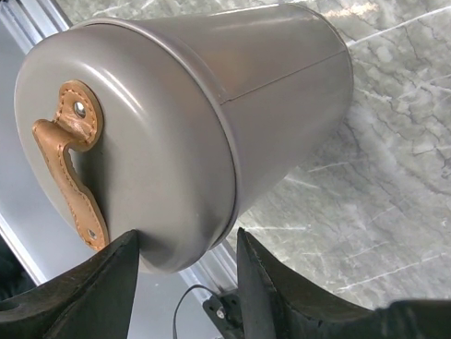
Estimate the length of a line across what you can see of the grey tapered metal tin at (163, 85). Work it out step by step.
Real size: about 9.1 cm
Endpoints: (97, 18), (266, 190)
Apparent size = sqrt((266 - 97)^2 + (190 - 18)^2) = 241 px
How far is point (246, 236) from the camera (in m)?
0.13
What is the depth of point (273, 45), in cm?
15.6
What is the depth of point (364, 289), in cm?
28.7
